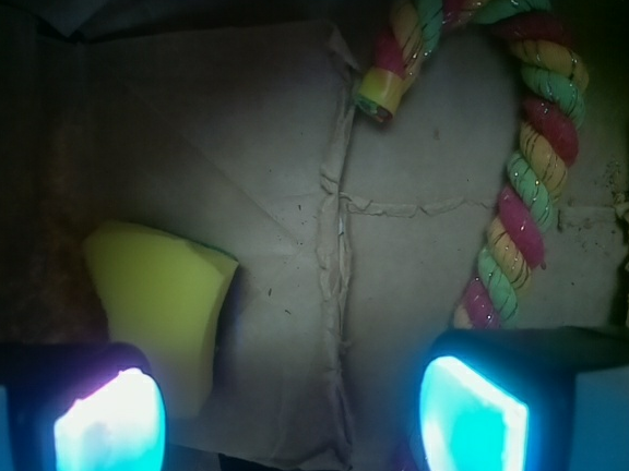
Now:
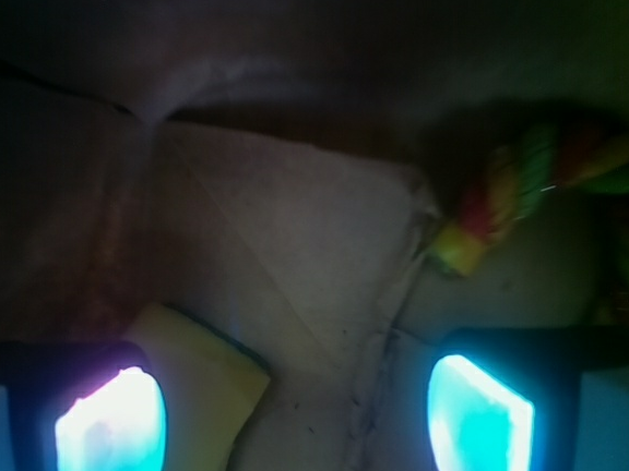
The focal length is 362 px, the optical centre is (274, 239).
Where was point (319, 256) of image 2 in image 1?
[261, 138]
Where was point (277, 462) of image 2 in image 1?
[262, 348]
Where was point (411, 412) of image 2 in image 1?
[376, 265]
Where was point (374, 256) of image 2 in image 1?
[310, 126]
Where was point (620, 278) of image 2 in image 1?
[537, 94]
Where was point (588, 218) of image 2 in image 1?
[495, 53]
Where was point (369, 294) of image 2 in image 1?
[314, 162]
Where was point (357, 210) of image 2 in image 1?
[287, 88]
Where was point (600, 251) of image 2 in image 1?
[513, 79]
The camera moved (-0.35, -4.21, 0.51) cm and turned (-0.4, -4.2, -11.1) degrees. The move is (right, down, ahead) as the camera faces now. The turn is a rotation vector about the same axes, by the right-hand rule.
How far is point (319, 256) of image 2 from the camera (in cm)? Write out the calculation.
Match in image 1: (261, 138)
Lens distortion: small
With the camera's turn undone = (261, 138) rotated by (0.4, 4.2, 11.1) degrees = (307, 137)
Parallax in y = 137 - 256 = -119 px
Pixels from centre = 137 - 239 = -102 px
Depth = (focal length · move down - pixels from centre · move ahead) / parallax = (362 · (-4.21) - (-102) · 0.51) / (-119) = (-1524.02 - (-52.02)) / (-119) = -1472 / (-119) = 12.4 cm
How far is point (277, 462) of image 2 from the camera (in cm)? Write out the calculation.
Match in image 1: (262, 348)
Lens distortion: too large to triangulate
Depth by eye ≈ 12.5 cm
